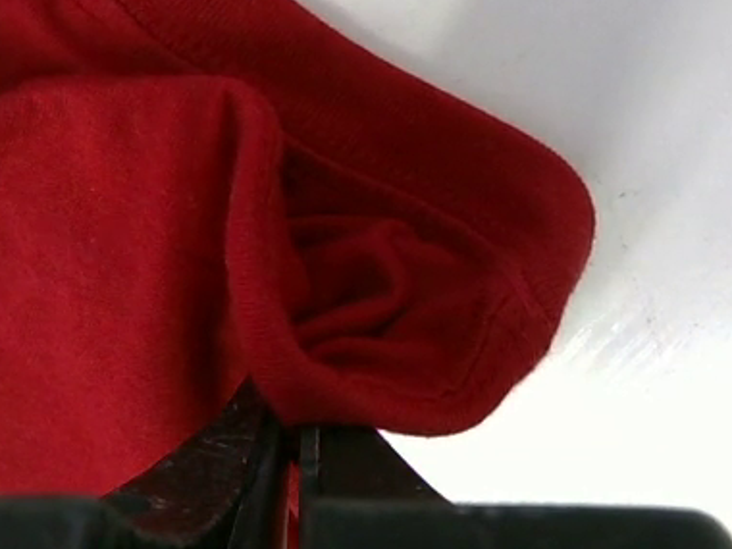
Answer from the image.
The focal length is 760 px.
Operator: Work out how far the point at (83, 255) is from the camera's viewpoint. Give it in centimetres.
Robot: Approx. 14 cm.
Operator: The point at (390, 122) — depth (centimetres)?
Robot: Approx. 13 cm.
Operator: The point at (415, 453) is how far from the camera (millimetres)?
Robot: Approx. 164 mm.
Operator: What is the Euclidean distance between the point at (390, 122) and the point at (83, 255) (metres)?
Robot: Approx. 0.06 m.
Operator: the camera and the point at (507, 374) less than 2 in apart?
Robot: No.
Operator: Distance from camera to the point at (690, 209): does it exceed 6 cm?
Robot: Yes.
